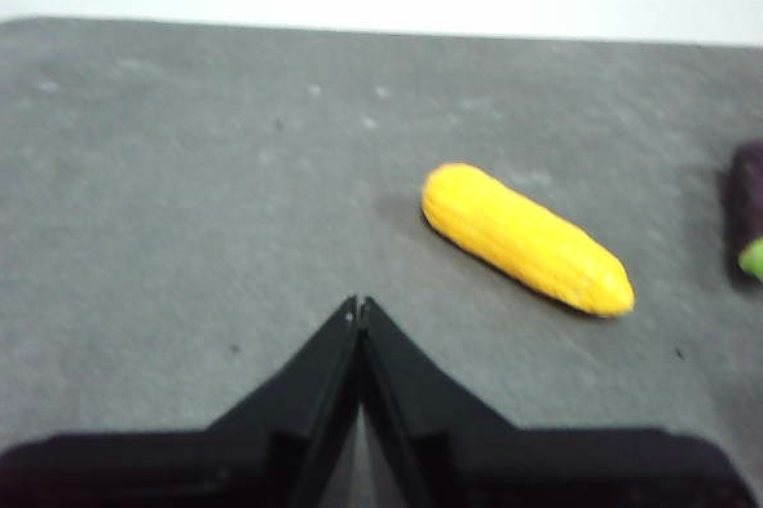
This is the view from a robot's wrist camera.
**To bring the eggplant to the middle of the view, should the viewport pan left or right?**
Right

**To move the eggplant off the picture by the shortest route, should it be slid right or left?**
Right

